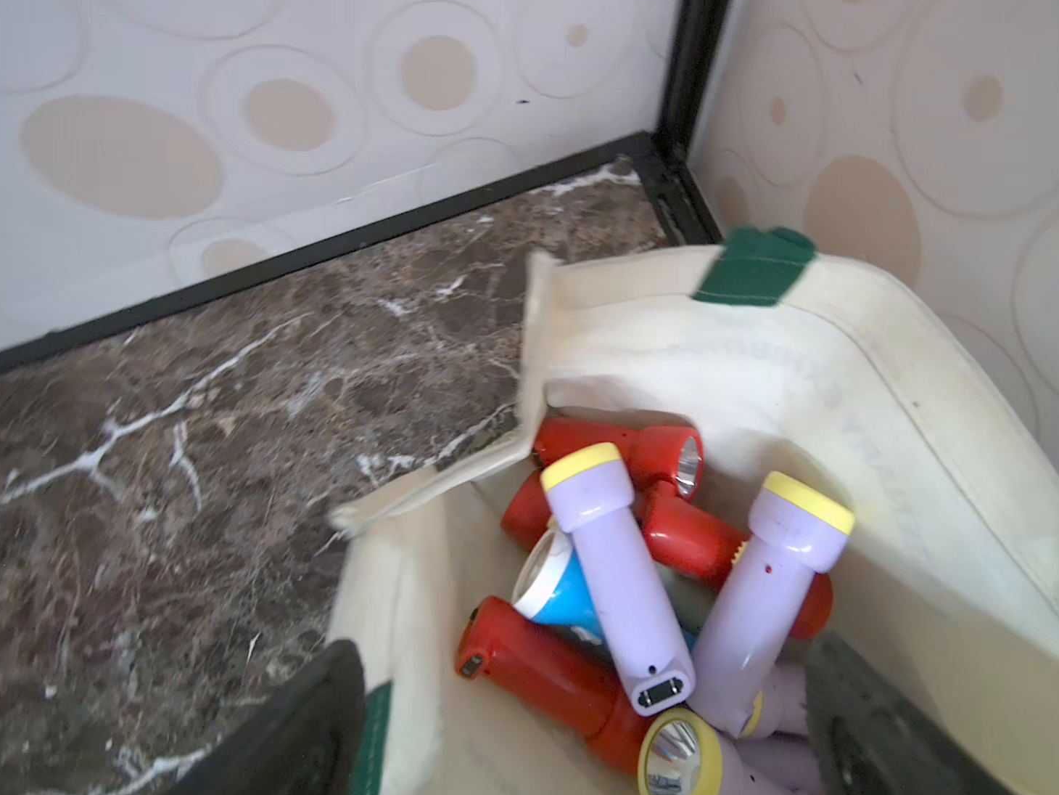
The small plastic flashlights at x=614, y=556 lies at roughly 24 centimeters from the camera.
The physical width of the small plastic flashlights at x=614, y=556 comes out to 4 centimeters.
